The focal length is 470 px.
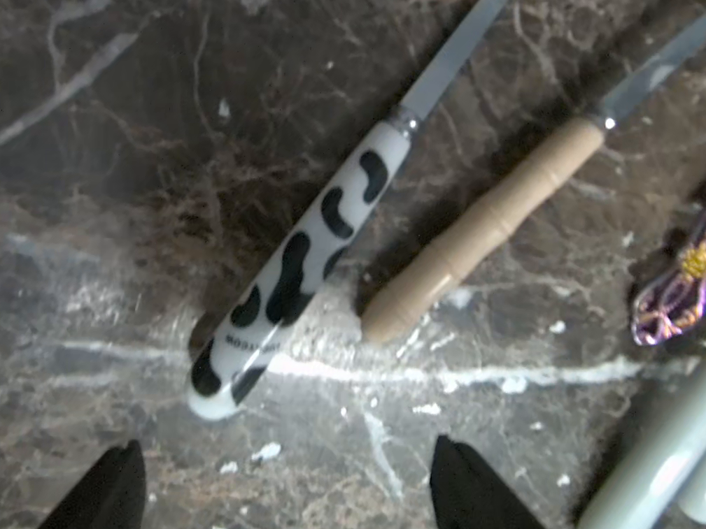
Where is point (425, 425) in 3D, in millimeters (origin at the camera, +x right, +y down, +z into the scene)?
(20, 45, 156)

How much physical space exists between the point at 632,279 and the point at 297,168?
0.107 metres

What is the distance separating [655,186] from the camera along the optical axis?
0.148 m

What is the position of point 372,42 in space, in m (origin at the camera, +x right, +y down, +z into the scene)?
(0.004, -0.051, 0.111)

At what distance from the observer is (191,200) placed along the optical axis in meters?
0.113

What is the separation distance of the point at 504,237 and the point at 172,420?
0.103 m

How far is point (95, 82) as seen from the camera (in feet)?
0.319

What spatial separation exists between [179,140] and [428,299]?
0.253ft

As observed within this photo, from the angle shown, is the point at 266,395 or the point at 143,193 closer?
the point at 143,193

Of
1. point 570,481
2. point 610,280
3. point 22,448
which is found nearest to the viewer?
point 22,448

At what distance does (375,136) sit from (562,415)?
0.108 m

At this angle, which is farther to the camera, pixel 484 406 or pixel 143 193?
pixel 484 406

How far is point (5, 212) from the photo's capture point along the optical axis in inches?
3.99

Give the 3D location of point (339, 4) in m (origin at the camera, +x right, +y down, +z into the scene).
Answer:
(-0.003, -0.058, 0.106)

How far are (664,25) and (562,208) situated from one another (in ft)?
0.167

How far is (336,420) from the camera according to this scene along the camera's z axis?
0.147m

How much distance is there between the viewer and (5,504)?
0.420 feet

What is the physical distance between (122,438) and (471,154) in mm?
121

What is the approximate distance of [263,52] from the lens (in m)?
0.105

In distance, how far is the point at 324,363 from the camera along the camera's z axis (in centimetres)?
13.9

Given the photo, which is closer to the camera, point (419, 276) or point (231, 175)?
point (231, 175)

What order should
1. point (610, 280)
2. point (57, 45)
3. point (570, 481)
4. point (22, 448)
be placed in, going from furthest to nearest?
point (570, 481) > point (610, 280) > point (22, 448) > point (57, 45)

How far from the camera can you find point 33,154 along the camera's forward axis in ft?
0.324
